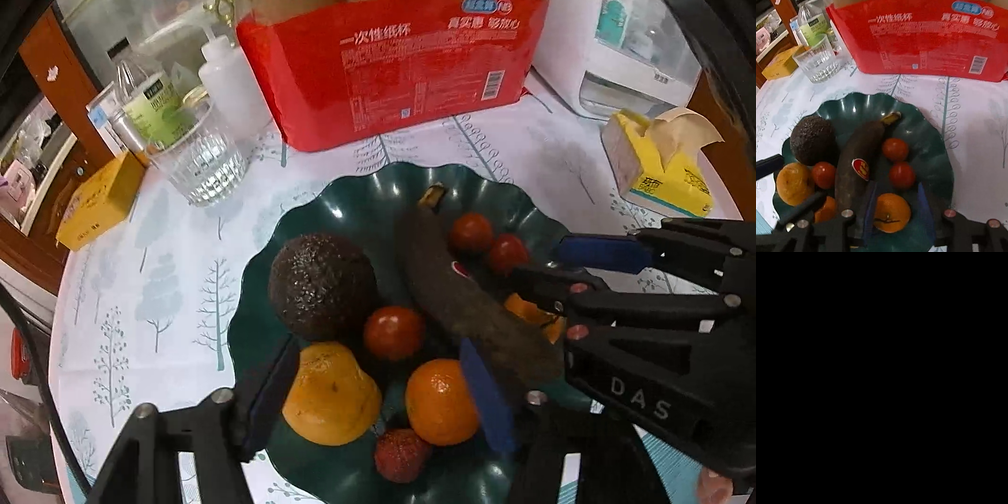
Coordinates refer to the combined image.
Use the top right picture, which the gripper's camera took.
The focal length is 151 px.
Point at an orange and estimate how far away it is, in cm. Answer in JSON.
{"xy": [892, 212], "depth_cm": 12.3}
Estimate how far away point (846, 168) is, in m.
0.134
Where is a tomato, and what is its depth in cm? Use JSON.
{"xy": [902, 175], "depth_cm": 14.4}
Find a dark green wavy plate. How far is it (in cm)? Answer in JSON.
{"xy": [936, 149], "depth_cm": 15.6}
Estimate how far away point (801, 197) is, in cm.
13.9
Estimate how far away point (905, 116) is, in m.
0.182
